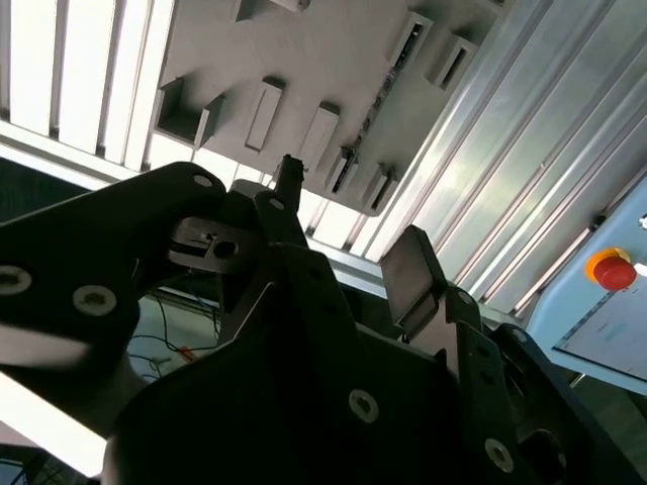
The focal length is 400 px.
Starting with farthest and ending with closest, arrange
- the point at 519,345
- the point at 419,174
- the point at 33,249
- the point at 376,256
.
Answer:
1. the point at 376,256
2. the point at 419,174
3. the point at 519,345
4. the point at 33,249

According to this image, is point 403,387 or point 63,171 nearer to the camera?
point 403,387

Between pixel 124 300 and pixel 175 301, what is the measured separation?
138.3cm

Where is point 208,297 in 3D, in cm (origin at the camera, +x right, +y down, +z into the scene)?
(-35.4, 18.2, 125.0)

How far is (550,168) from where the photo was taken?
0.340 m

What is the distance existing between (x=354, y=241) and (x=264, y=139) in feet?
0.431

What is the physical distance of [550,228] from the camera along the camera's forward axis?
37.1cm

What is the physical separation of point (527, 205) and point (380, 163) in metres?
0.142

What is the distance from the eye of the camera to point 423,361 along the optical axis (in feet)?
0.301

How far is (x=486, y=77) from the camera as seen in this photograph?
0.304 m

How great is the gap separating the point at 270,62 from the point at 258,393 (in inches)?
11.10

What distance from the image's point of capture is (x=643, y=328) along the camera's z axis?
0.392 m

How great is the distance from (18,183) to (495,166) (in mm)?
1497

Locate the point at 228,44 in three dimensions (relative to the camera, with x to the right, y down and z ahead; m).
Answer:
(-0.069, -0.144, 0.294)

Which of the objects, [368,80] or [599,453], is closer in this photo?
[599,453]

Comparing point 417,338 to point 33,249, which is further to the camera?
point 417,338

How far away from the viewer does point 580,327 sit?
1.288 feet

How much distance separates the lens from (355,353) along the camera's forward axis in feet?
0.249

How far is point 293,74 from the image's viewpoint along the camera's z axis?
11.91 inches

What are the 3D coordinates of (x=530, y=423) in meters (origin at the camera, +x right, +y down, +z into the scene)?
(0.052, 0.046, 0.099)

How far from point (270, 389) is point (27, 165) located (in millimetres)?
396

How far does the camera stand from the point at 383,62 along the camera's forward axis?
29.6cm

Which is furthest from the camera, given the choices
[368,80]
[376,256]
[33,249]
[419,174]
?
[376,256]
